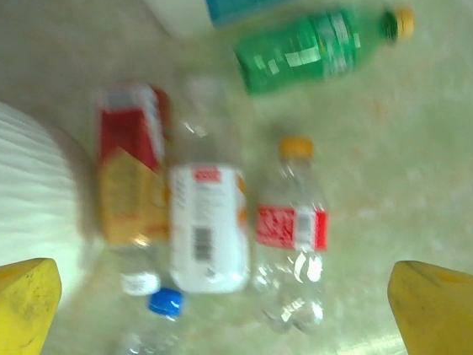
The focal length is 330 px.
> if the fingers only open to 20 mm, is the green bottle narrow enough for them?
no
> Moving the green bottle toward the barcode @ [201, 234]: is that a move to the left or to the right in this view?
left
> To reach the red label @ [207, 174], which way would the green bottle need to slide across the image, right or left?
left
